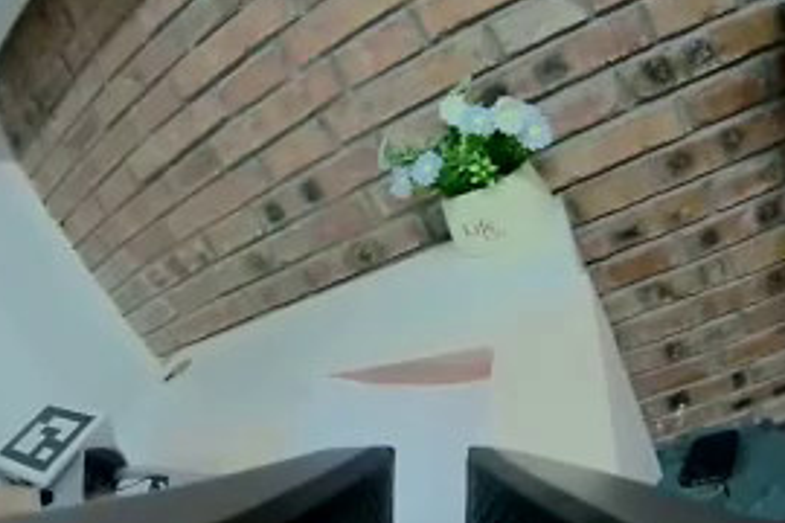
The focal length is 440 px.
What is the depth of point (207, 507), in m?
0.065
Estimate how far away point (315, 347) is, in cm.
52.4
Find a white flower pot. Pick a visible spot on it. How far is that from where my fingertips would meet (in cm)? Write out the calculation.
Where the fingertips would meet: pixel (405, 442), depth ≈ 10.7 cm
White flower pot: pixel (504, 219), depth ≈ 46.3 cm
Ahead = object depth - fingertip depth = 46.3 - 10.7 = 35.6 cm
Right of the fingertips ≈ 8.3 cm
Down from the fingertips ≈ -7.0 cm
Total distance = √(ahead² + right² + down²) = √(35.6² + 8.3² + (-7.0)²) = 37.2 cm
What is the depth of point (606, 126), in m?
0.507
